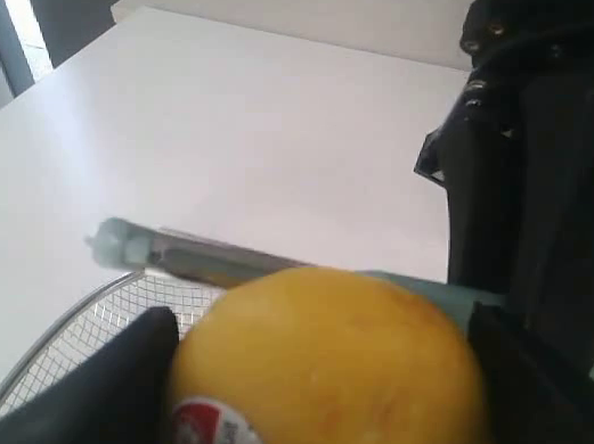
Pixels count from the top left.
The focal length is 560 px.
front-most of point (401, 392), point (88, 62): Point (401, 392).
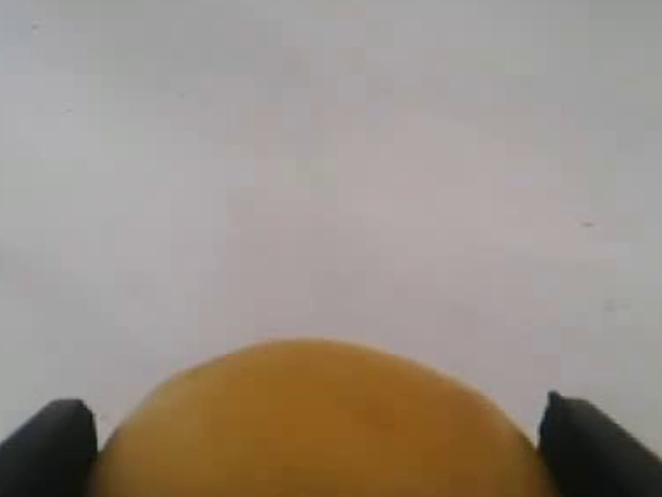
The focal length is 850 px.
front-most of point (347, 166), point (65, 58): Point (347, 166).
